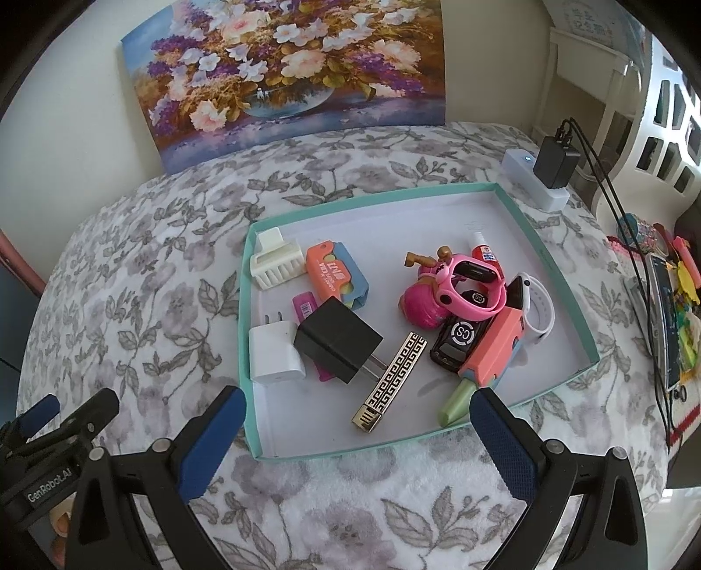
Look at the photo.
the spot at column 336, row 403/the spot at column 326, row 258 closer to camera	spot at column 336, row 403
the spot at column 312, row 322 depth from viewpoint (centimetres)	18.4
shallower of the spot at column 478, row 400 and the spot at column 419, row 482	spot at column 478, row 400
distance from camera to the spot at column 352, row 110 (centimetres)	38.7
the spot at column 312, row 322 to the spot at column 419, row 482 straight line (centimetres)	14.3
